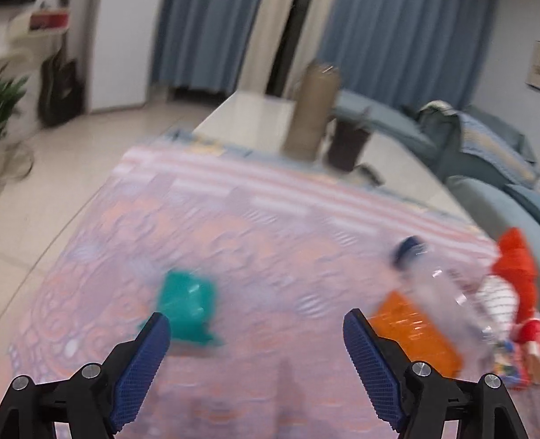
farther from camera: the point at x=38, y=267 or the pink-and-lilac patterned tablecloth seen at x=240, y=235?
The point at x=38, y=267 is deeper.

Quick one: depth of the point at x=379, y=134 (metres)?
The point at x=379, y=134 sits about 1.03 metres away.

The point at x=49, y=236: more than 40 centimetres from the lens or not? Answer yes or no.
Yes

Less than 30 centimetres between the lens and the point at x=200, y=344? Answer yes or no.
Yes

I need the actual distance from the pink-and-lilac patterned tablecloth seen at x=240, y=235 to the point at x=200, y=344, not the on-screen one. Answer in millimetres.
I get 132 millimetres.

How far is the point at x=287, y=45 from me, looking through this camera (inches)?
Approximately 77 inches.

